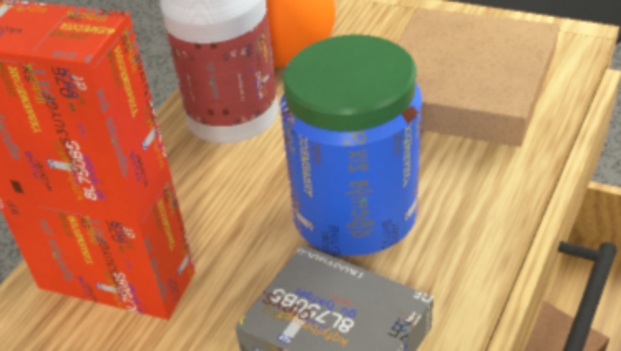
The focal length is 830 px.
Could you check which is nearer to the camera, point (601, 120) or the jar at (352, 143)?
the jar at (352, 143)

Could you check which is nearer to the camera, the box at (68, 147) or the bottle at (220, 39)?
the box

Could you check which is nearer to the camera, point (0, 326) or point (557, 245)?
point (0, 326)

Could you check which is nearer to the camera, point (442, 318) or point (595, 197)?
point (442, 318)

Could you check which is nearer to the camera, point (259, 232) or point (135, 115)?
point (135, 115)

